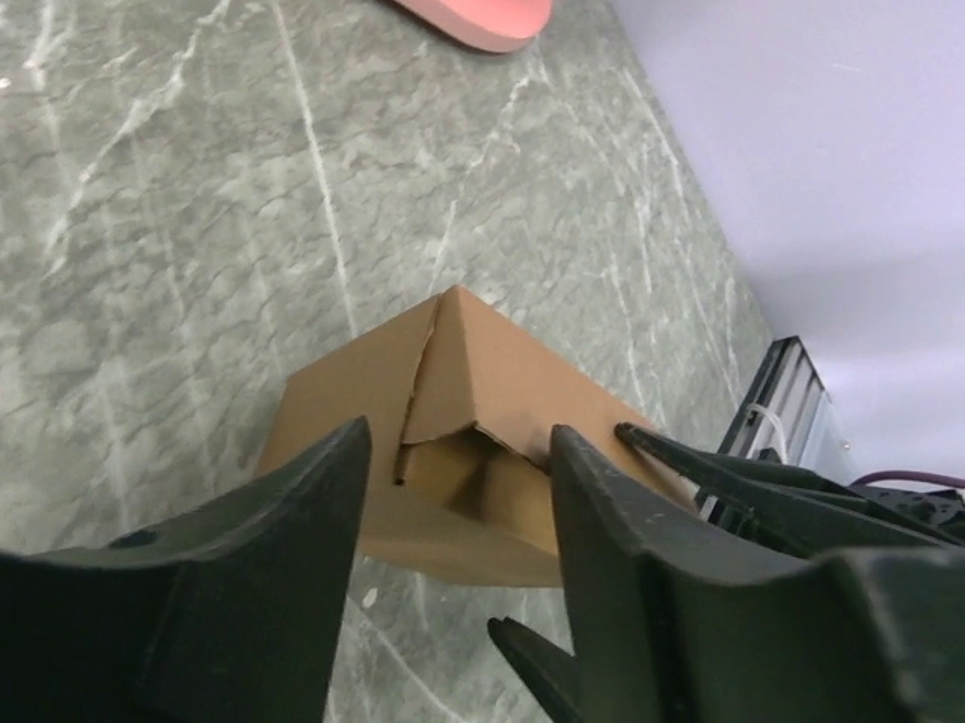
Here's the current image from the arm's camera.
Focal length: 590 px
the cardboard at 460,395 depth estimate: 150 mm
